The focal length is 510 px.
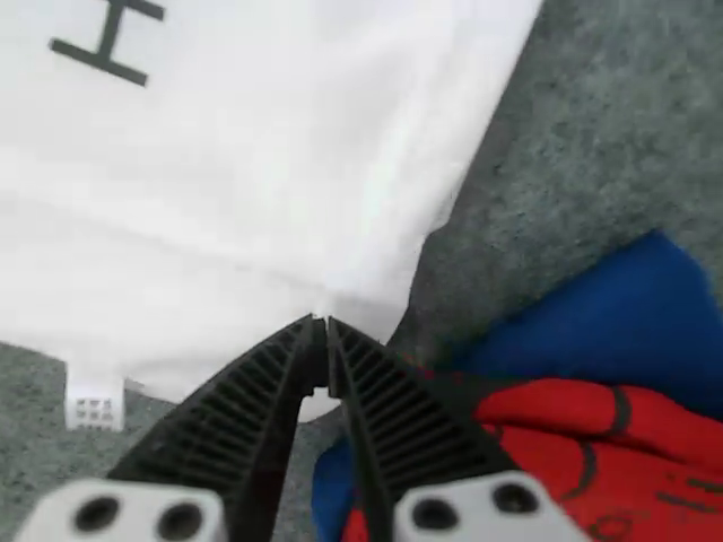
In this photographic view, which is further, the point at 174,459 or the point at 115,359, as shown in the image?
the point at 115,359

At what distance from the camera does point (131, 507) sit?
0.073m

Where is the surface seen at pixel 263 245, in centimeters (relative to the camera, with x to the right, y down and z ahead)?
(-2.7, -0.6, 14.9)

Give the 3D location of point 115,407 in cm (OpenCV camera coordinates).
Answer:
(-8.0, 4.7, 17.2)

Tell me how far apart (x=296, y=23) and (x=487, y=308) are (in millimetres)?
97

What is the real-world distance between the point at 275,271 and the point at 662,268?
0.346 feet

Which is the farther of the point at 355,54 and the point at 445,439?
the point at 355,54

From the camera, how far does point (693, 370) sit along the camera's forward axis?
0.469ft

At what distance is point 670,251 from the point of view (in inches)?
5.28

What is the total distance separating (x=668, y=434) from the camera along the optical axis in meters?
0.137

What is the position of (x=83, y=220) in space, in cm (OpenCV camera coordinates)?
(-7.7, -1.3, 14.6)

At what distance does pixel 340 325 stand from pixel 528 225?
0.063 metres

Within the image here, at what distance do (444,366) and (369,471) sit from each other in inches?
3.18

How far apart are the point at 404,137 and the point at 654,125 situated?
0.066 meters

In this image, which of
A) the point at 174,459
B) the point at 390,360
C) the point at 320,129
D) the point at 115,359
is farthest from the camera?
the point at 115,359

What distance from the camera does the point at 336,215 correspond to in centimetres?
14.6

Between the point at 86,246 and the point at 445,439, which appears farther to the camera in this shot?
the point at 86,246

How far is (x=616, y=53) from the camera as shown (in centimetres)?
12.9

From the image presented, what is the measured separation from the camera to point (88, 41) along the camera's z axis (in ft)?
0.417

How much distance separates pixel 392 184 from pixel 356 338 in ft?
0.146

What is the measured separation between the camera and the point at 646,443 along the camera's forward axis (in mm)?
136

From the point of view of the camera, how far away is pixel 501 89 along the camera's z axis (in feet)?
0.435

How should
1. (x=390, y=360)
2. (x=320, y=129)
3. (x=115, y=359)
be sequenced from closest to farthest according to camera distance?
1. (x=390, y=360)
2. (x=320, y=129)
3. (x=115, y=359)
